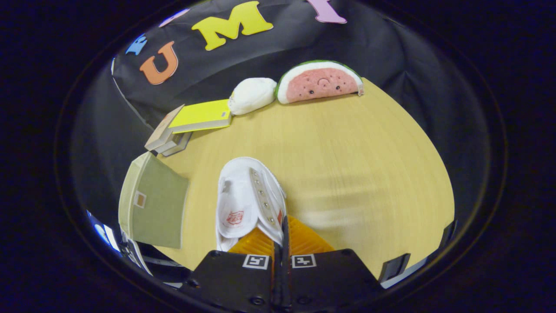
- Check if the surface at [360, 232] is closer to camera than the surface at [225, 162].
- yes
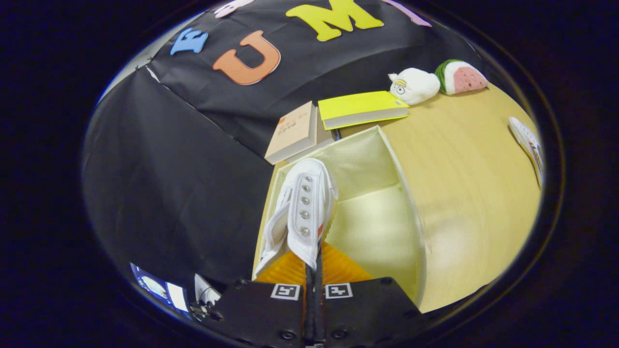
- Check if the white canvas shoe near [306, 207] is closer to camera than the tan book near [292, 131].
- yes
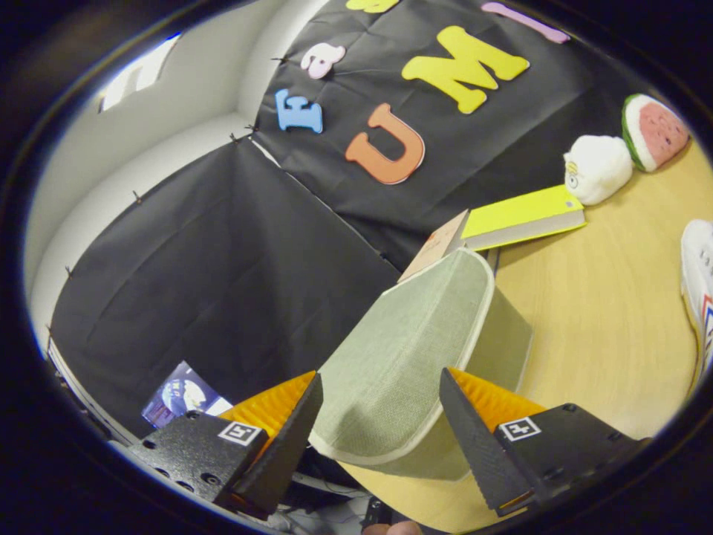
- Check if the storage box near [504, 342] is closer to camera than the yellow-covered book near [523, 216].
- yes
